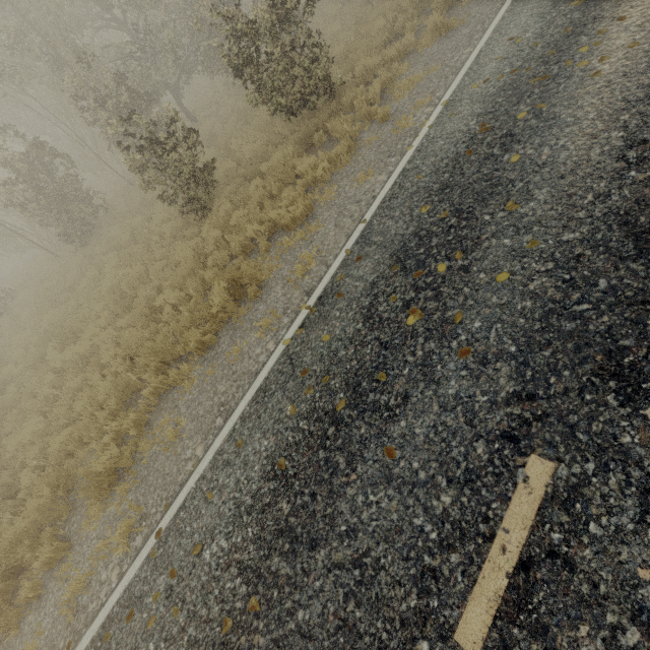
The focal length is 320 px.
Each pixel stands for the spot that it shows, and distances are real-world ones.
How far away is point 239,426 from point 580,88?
22.6 ft

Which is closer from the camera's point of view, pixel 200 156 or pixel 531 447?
pixel 531 447

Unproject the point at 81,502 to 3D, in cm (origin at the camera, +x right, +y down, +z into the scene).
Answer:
(-452, 329, 604)

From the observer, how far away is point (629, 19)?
485cm

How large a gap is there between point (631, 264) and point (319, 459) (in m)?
3.72

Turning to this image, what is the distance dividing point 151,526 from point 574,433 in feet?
18.0

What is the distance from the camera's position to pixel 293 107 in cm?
893

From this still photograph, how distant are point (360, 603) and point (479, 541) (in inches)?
46.2

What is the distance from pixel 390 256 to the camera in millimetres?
4914

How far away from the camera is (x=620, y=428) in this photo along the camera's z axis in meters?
2.54

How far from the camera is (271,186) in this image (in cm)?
881

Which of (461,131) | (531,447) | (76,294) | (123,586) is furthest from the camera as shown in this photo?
(76,294)

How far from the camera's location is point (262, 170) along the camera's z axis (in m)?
9.27

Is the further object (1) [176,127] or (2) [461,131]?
(1) [176,127]

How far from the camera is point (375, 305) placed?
4.55 meters

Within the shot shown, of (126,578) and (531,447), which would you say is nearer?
(531,447)

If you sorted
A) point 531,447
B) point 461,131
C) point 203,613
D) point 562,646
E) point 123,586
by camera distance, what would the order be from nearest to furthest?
point 562,646, point 531,447, point 203,613, point 123,586, point 461,131

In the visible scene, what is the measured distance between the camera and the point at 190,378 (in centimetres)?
631

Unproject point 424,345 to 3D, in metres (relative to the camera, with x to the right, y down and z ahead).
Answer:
(1.16, 0.24, 3.79)

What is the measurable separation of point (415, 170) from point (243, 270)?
3.87m

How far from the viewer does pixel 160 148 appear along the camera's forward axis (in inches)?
318

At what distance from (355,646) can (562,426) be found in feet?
8.20

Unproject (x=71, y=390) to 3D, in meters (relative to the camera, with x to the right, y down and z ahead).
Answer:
(-6.65, 1.72, 8.53)
